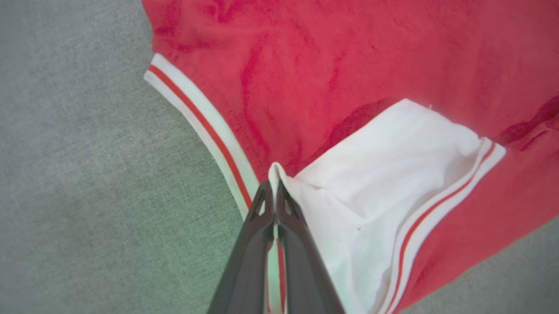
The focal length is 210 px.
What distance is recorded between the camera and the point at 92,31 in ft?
0.462

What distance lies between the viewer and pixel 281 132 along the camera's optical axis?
0.440 feet

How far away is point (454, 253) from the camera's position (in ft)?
0.468

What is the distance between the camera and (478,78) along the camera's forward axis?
0.490ft

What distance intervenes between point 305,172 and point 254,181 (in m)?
0.031

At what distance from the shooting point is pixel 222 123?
5.08 inches

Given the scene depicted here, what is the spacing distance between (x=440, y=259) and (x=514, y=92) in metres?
0.132

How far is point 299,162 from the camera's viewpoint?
0.134 meters

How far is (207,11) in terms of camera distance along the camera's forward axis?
13.2 centimetres

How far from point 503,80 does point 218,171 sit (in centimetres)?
21.0

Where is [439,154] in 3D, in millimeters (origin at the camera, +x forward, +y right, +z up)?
(138, 105, -2)

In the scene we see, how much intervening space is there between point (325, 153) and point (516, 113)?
0.480 feet

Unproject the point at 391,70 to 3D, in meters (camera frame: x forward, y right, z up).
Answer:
(0.147, 0.078, 0.056)

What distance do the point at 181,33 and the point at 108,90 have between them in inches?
2.38

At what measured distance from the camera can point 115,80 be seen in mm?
136

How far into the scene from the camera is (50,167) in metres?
0.131

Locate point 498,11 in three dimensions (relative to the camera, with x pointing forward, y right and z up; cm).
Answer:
(14.7, 16.4, 10.4)
